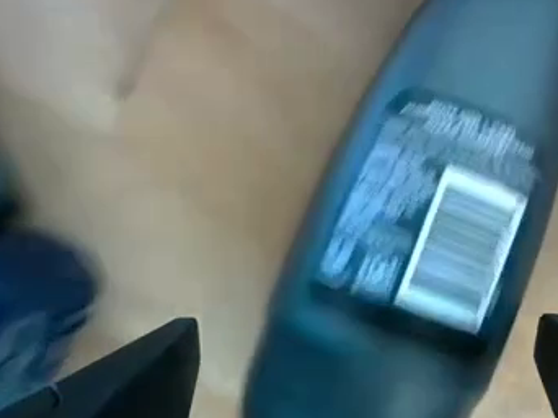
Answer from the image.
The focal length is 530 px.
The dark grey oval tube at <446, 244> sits 32mm from the gripper's fingertips.
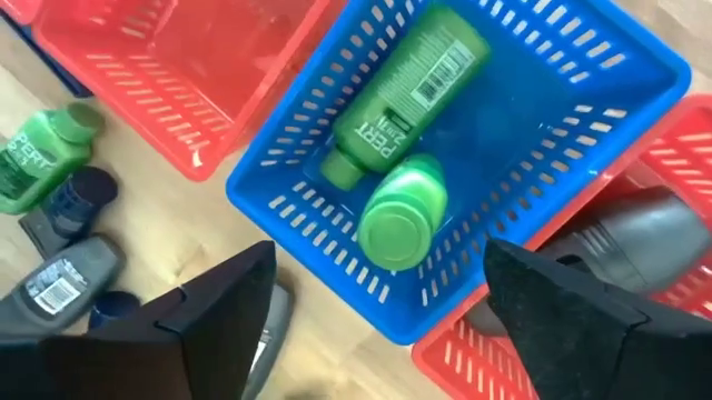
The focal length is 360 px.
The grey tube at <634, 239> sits 113mm from the gripper's fingertips.
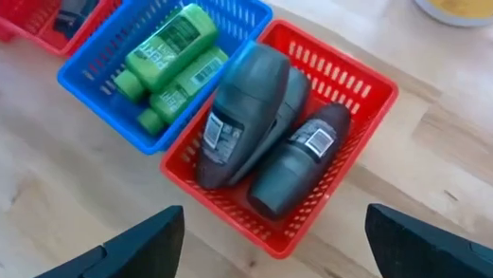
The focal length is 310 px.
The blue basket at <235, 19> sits 233mm from the gripper's fingertips.
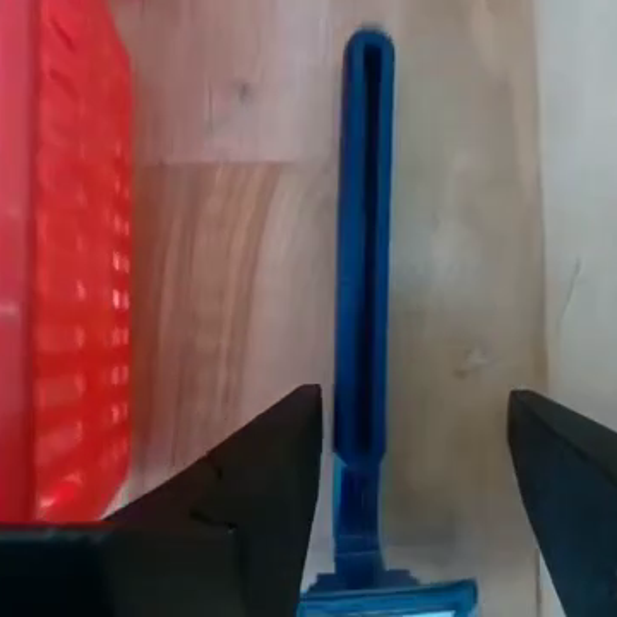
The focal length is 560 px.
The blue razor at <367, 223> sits 38mm from the gripper's fingertips.
